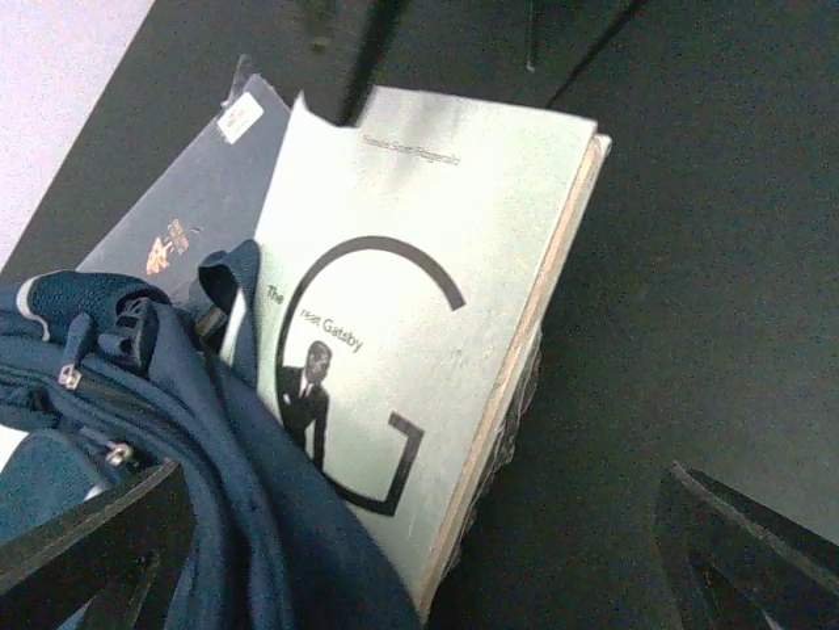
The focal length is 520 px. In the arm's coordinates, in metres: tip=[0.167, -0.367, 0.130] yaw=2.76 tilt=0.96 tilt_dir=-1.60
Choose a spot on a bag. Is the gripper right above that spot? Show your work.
Bag: pixel (112, 383)
Spot straight below the gripper: (565, 526)
Gap right in the picture ≈ -0.194 m
Gap up in the picture ≈ 0.063 m
Picture right, in the arm's axes = (cos(yaw), sin(yaw)) = (cos(2.76), sin(2.76)) = (-0.928, 0.372)
Picture up, in the arm's axes = (-sin(yaw), cos(yaw)) = (-0.372, -0.928)
Move = gap right × picture right + gap up × picture up = -0.194 × (-0.928, 0.372) + 0.063 × (-0.372, -0.928) = (0.157, -0.131) m
New position = tip + move = (0.167, -0.367) + (0.157, -0.131) = (0.324, -0.498) m
Distance to move = √(0.157² + (-0.131)²) = 0.204 m
Lined up (within 0.02 m)? 0.204 ≥ 0.02, so no
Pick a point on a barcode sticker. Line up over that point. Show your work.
Barcode sticker: pixel (245, 110)
Spot straight below the gripper: (565, 526)
Gap right in the picture ≈ -0.187 m
Gap up in the picture ≈ 0.274 m
Picture right, in the arm's axes = (cos(yaw), sin(yaw)) = (cos(2.76), sin(2.76)) = (-0.928, 0.372)
Picture up, in the arm's axes = (-sin(yaw), cos(yaw)) = (-0.372, -0.928)
Move = gap right × picture right + gap up × picture up = -0.187 × (-0.928, 0.372) + 0.274 × (-0.372, -0.928) = (0.072, -0.324) m
New position = tip + move = (0.167, -0.367) + (0.072, -0.324) = (0.239, -0.691) m
Distance to move = √(0.072² + (-0.324)²) = 0.332 m
Lined up before the move (within 0.02 m)? 0.332 ≥ 0.02, so no
